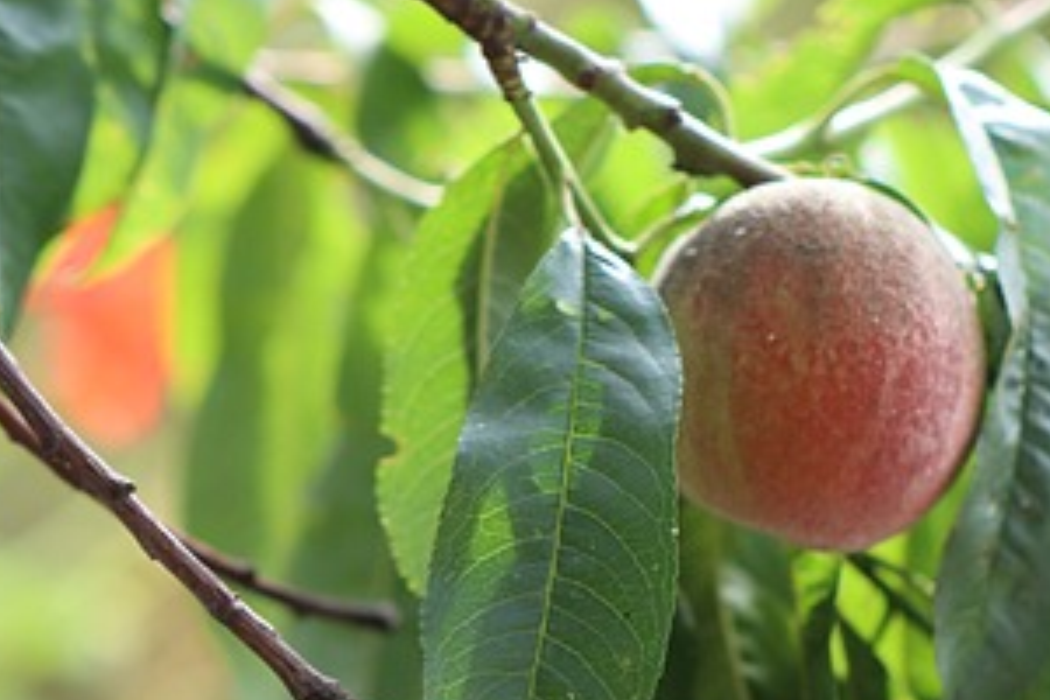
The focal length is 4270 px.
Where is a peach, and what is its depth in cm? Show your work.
Pixel: (820, 362)
Edges: (796, 180), (848, 547)
Size in the image = sqrt((848 - 796)^2 + (547 - 180)^2) = 371 px
Actual size: about 5.2 cm
Depth = focal length * actual size / size in the image = 4270 * 5.2 / 371 = 59.8 cm
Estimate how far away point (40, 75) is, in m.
0.645
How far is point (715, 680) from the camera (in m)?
0.632
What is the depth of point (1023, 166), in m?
0.623
